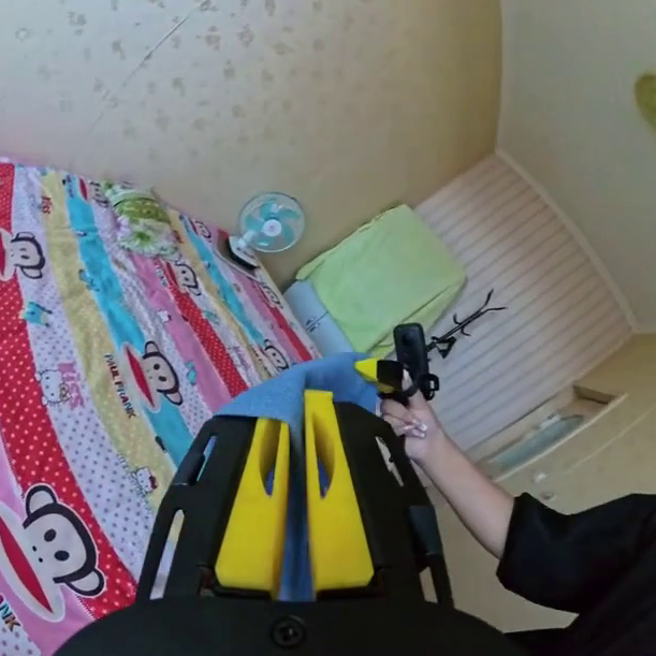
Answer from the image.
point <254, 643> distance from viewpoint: 1.2in
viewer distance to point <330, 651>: 1.2in
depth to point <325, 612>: 1.5in
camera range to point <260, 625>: 1.4in
